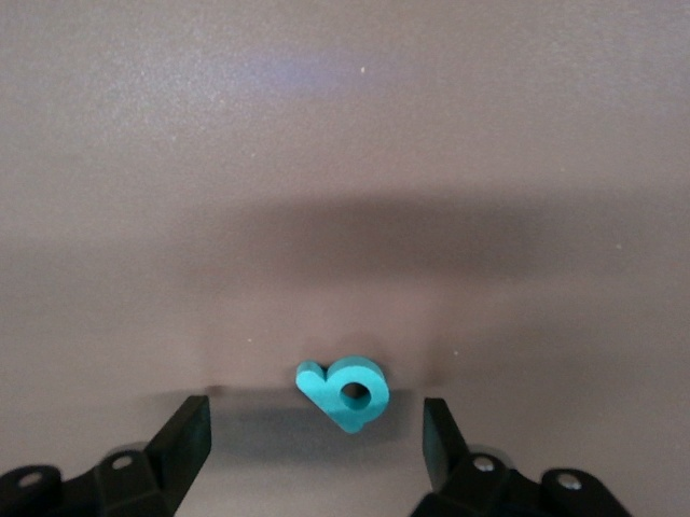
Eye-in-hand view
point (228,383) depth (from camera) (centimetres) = 15.6
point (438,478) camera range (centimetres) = 12.6
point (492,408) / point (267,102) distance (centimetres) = 13.8
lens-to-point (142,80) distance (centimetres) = 13.0
